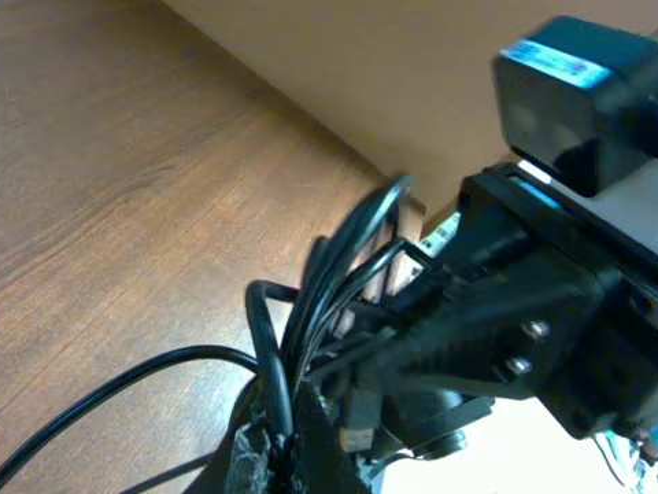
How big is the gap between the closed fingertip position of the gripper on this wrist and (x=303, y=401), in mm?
14

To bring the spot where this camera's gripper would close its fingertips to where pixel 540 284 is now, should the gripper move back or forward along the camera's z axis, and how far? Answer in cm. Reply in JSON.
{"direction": "forward", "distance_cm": 5.4}

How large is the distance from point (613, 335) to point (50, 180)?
503mm

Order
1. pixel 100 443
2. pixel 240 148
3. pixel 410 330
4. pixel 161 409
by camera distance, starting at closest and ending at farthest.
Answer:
1. pixel 410 330
2. pixel 100 443
3. pixel 161 409
4. pixel 240 148

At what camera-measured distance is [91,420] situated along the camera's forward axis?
34.3 centimetres

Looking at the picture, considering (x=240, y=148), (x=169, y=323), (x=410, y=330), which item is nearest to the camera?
(x=410, y=330)

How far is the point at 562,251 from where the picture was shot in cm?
15.3

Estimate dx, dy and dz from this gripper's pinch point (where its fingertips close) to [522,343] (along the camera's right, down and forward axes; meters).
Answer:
(0.077, 0.000, 0.067)

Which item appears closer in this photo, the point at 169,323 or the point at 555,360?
the point at 555,360

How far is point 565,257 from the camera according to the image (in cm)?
15.3

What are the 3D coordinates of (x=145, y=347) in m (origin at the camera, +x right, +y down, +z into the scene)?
(-0.173, 0.095, 0.406)

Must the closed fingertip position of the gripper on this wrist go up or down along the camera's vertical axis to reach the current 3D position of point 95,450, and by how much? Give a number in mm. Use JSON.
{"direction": "down", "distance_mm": 127}

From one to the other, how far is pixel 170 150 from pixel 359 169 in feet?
1.256

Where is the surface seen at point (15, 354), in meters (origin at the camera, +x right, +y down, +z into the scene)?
(-0.255, 0.088, 0.339)

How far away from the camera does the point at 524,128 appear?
15.3 cm

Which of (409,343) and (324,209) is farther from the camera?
(324,209)

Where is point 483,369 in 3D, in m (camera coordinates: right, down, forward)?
(0.057, 0.045, 0.170)

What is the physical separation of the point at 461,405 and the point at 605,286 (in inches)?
8.67

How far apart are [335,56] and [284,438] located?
0.826 m

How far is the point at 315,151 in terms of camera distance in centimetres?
80.6

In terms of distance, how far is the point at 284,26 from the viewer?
2.629 feet

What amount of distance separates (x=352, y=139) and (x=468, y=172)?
0.741 ft

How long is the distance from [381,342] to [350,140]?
76.8cm

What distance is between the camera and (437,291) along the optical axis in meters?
0.157

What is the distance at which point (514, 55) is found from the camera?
5.40 inches

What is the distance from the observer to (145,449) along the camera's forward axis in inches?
14.00

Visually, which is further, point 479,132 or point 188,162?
point 479,132
